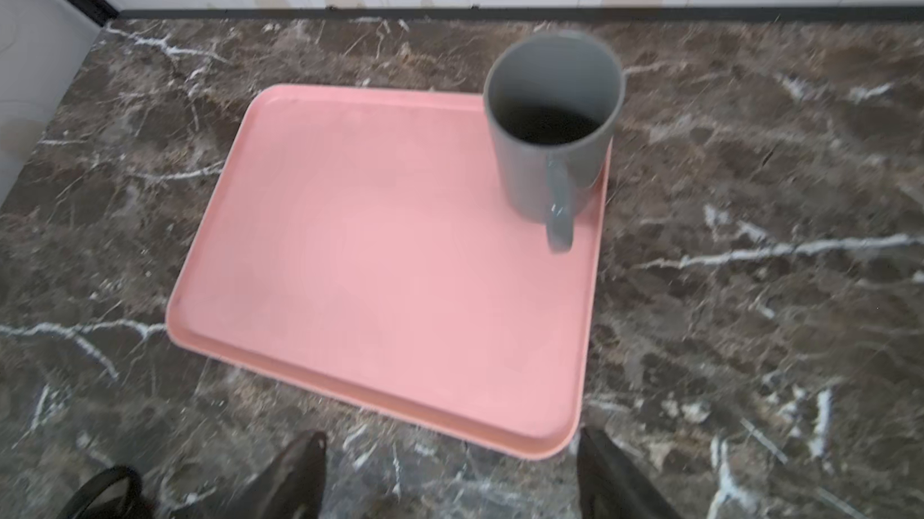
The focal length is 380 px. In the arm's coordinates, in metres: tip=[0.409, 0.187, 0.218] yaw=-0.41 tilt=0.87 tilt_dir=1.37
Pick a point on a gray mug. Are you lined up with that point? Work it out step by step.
Gray mug: at (557, 85)
Going straight down, the gripper lands at: (513, 409)
Gap right in the image: about 0.050 m
Gap up in the image: about 0.189 m
Image right, in the arm's axes = (cos(yaw), sin(yaw)) = (cos(-0.41), sin(-0.41)) = (0.917, -0.399)
Image up, in the arm's axes = (-sin(yaw), cos(yaw)) = (0.399, 0.917)
Move = gap right * image right + gap up * image up = 0.050 * (0.917, -0.399) + 0.189 * (0.399, 0.917) = (0.121, 0.153) m
Goal = tip + move = (0.409, 0.187) + (0.121, 0.153) = (0.530, 0.340) m
Length of the move = sqrt(0.121^2 + 0.153^2) = 0.195 m
Lined up (within 0.02 m)? 0.195 >= 0.02, so no
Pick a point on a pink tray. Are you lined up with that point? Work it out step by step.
Pink tray: at (369, 281)
Going straight down, the gripper lands at: (513, 409)
Gap right in the image: about -0.118 m
Gap up in the image: about 0.097 m
Image right, in the arm's axes = (cos(yaw), sin(yaw)) = (cos(-0.41), sin(-0.41)) = (0.917, -0.399)
Image up, in the arm's axes = (-sin(yaw), cos(yaw)) = (0.399, 0.917)
Move = gap right * image right + gap up * image up = -0.118 * (0.917, -0.399) + 0.097 * (0.399, 0.917) = (-0.070, 0.136) m
Goal = tip + move = (0.409, 0.187) + (-0.070, 0.136) = (0.339, 0.323) m
Length of the move = sqrt((-0.070)^2 + 0.136^2) = 0.153 m
Lined up (within 0.02 m)? 0.153 >= 0.02, so no
